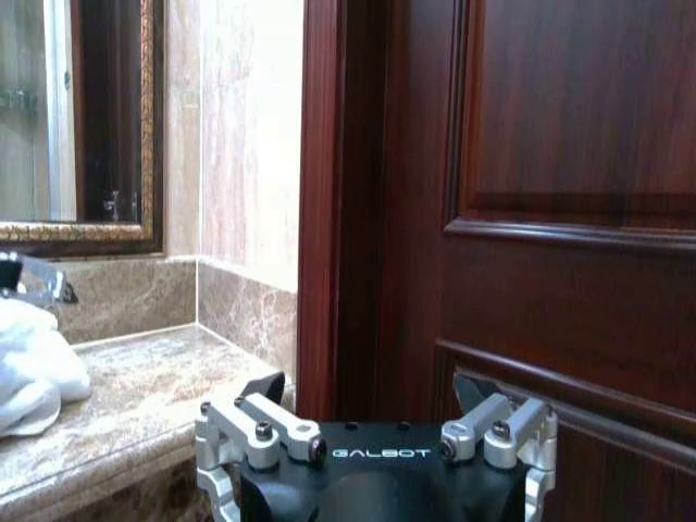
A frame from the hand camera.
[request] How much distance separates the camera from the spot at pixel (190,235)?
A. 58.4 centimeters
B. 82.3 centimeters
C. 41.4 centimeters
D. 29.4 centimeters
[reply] B
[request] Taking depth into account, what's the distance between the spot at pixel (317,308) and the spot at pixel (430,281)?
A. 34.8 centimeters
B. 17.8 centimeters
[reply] B
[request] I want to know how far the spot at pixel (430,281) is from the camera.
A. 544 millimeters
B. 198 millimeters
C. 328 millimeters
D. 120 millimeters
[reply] A
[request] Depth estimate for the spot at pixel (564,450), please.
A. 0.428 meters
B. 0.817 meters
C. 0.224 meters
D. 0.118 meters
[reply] A
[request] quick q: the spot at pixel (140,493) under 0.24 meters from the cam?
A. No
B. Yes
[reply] A
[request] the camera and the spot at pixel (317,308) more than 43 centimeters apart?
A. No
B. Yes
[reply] B
